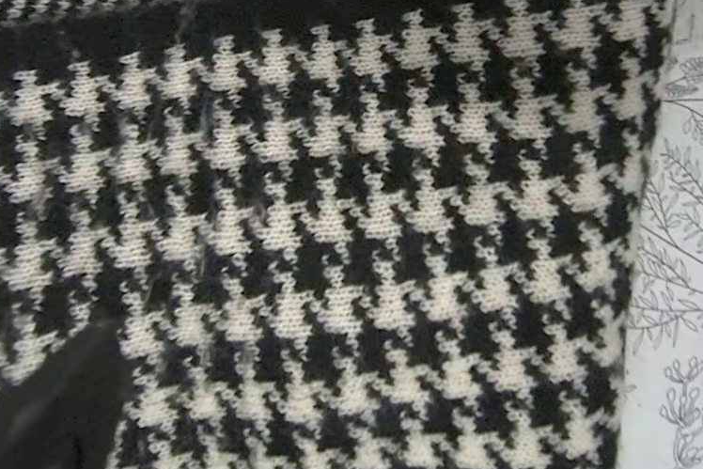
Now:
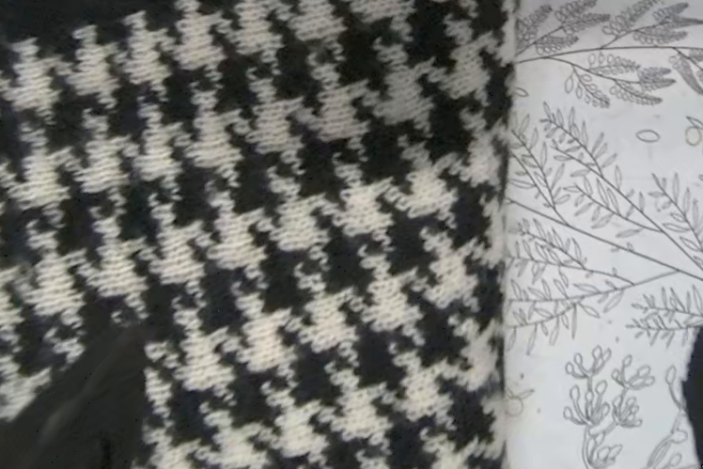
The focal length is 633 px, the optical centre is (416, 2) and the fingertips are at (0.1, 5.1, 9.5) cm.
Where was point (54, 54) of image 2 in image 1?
[294, 44]
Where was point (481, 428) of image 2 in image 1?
[607, 400]
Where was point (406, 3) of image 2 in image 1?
[594, 38]
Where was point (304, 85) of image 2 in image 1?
[504, 92]
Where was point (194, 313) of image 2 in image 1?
[389, 265]
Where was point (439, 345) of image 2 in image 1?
[582, 322]
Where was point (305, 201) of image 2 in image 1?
[491, 186]
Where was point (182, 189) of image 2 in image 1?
[392, 163]
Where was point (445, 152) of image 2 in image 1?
[608, 162]
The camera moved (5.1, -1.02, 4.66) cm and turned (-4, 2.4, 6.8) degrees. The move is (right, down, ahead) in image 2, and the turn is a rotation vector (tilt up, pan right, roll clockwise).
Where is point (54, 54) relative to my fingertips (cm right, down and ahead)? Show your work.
Match in image 1: (294, 44)
Lens distortion: small
Corrected for the turn = (294, 44) rotated by (4, -2.4, -6.8) degrees = (270, 16)
Shift in x = 270 - 54 = 216 px
Pixels from centre = 270 - 416 = -146 px
Depth = (focal length * move right - pixels from centre * move ahead) / shift = (633 * 5.1 - (-146) * 4.66) / 216 = (3228.3 - (-680.36)) / 216 = 3908.66 / 216 = 18.1 cm
Right of the camera = (x - centre x) * depth / focal length = (54 - 416) * 18.1 / 633 = -10.4 cm
Down from the camera = (y - centre y) * depth / focal length = (54 - 2) * 18.1 / 633 = 1.5 cm
From the fingertips = (right, down, depth) - fingertips = (-10.4, 1.5, 18.1) - (0.1, 5.1, 9.5) = (-10.5, -3.6, 8.6) cm
Between the fingers? no
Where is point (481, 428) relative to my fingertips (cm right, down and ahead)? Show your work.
Match in image 1: (607, 400)
Lens distortion: small
Corrected for the turn = (607, 400) rotated by (4, -2.4, -6.8) degrees = (612, 314)
Shift in x = 612 - 481 = 131 px
Pixels from centre = 612 - 416 = 196 px
Depth = (focal length * move right - pixels from centre * move ahead) / shift = (633 * 5.1 - 196 * 4.66) / 131 = (3228.3 - 913.36) / 131 = 2314.94 / 131 = 17.7 cm
Right of the camera ~ 1.8 cm
Down from the camera ~ 11.1 cm
From the fingertips = (right, down, depth) - fingertips = (1.8, 11.1, 17.7) - (0.1, 5.1, 9.5) = (1.7, 6.0, 8.2) cm
Between the fingers? no
